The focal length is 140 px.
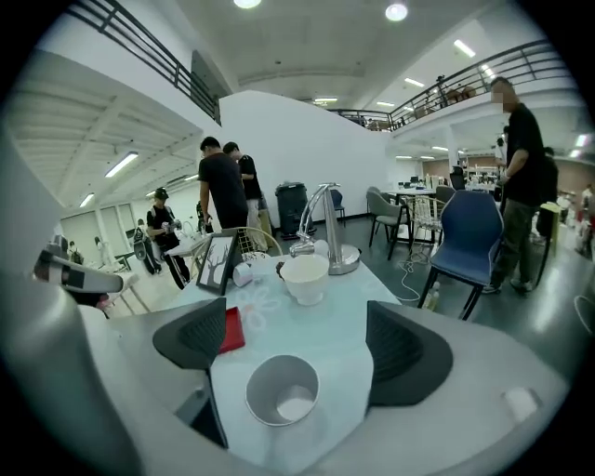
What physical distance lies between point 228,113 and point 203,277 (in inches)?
147.44

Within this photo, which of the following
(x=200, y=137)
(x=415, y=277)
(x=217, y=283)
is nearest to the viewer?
(x=217, y=283)

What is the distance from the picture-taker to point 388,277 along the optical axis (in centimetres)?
119.6

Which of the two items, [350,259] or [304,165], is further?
[304,165]

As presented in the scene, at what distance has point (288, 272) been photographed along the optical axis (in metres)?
0.303

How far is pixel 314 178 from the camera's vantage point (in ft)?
9.586

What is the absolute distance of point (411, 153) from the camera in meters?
3.420

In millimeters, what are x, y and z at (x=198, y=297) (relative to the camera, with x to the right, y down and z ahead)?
(-301, 200, 362)

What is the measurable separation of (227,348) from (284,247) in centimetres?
205.2

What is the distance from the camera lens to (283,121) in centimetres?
256.9

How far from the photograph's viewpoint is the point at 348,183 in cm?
298.9

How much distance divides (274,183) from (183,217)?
353.7 cm

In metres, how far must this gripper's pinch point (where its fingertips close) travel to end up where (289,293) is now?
0.257

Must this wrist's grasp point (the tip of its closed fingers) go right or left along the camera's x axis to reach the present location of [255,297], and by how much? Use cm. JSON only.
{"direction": "left", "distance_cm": 10.0}

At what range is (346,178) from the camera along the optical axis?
2.962 meters

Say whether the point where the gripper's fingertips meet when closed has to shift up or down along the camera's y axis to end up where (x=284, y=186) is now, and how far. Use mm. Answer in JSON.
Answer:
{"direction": "up", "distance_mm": 886}

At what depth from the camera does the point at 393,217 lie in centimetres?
135.2

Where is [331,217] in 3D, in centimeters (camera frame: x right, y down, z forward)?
(10.2, -4.7, 39.1)

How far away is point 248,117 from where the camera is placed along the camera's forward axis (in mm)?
2502

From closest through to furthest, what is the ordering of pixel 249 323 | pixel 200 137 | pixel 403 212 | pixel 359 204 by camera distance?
pixel 249 323, pixel 403 212, pixel 200 137, pixel 359 204

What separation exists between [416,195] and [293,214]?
189.2 cm

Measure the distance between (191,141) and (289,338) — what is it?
144.18 inches

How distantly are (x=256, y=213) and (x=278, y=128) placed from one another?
205.6 centimetres

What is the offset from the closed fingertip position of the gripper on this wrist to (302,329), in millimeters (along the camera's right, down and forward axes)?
(20, 132, 132)

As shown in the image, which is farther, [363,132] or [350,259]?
[363,132]

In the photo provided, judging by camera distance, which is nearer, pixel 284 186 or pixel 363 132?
pixel 284 186

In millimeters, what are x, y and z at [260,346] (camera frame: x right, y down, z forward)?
(-64, 207, 213)
